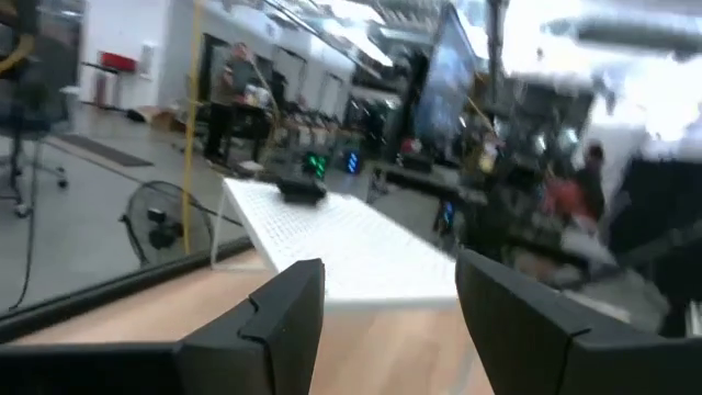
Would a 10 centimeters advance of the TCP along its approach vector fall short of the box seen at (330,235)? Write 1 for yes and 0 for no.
1
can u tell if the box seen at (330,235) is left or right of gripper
left
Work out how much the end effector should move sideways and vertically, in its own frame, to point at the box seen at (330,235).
left by 3.6 centimeters; down by 10.8 centimeters
